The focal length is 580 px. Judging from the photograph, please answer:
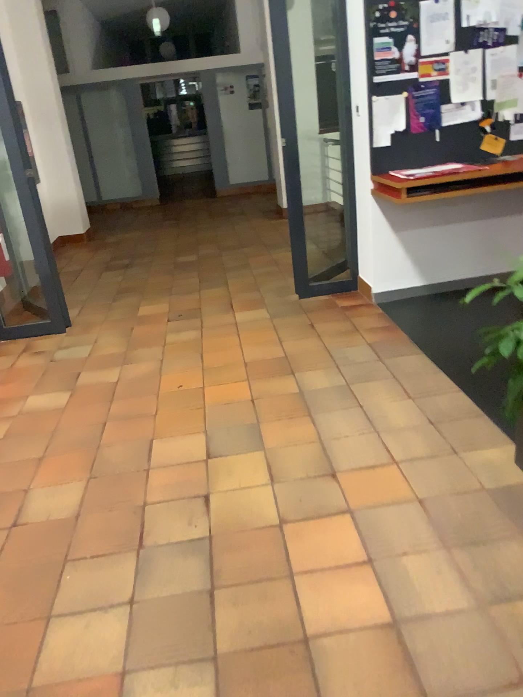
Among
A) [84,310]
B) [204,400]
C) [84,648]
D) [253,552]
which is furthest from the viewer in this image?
[84,310]

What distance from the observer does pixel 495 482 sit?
84.1 inches

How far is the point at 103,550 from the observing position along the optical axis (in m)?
2.01

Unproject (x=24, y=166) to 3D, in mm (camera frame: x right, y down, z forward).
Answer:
(-1642, -1218, 4020)

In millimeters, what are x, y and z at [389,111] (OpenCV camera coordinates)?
(828, -1470, 3699)

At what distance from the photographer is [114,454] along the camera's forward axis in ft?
8.51

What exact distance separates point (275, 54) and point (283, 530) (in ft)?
11.1

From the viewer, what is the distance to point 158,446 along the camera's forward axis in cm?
262

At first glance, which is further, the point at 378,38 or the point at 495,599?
the point at 378,38

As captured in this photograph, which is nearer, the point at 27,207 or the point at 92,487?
the point at 92,487

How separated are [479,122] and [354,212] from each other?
3.30 feet

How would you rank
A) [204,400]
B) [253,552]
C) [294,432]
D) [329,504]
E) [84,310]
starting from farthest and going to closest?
[84,310] > [204,400] > [294,432] > [329,504] > [253,552]

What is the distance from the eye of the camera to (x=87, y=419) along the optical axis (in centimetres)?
295

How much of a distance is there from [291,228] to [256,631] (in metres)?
3.07

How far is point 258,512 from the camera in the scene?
212cm

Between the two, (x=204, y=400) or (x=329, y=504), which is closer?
(x=329, y=504)

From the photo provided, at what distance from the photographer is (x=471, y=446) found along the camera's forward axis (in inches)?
92.9

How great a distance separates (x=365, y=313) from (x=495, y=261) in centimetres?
104

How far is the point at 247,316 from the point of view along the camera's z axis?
13.7ft

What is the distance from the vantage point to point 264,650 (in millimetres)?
1573

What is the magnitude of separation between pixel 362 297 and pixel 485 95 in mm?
1540

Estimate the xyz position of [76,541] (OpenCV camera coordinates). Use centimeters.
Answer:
(-66, 72, 207)

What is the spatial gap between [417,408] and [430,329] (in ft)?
3.29
